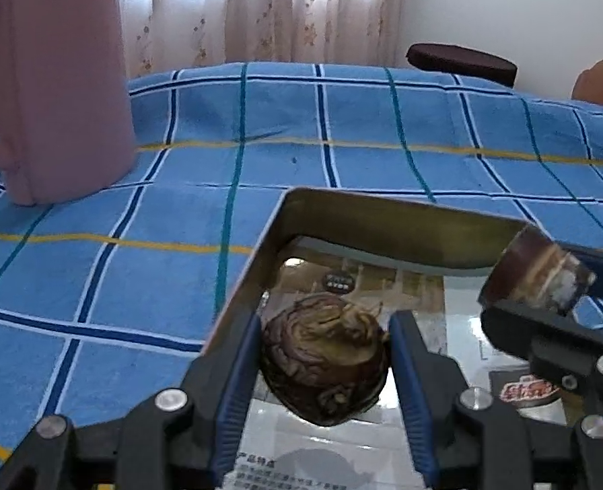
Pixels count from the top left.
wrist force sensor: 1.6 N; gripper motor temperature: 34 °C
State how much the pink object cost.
I can't tell its price from the photo.
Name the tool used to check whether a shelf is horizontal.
A spirit level
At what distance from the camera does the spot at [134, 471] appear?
6.0 centimetres
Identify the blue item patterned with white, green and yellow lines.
It is a checked cloth covering the surface.
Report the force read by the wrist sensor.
The wrist sensor reads a force of 1.6 N.
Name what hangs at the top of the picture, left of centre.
A pale patterned curtain
